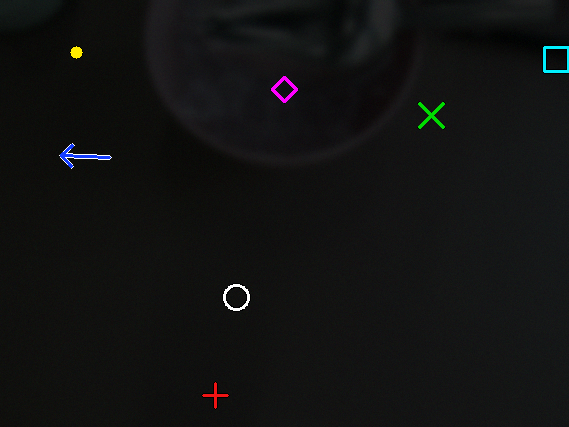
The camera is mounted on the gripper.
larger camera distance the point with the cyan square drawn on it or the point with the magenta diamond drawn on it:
the point with the cyan square drawn on it
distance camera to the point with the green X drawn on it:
16 in
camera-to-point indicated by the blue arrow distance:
16 in
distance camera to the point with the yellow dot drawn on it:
17 in
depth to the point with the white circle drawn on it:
15 in
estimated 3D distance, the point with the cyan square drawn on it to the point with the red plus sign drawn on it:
18 in
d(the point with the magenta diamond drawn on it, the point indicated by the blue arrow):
9 in
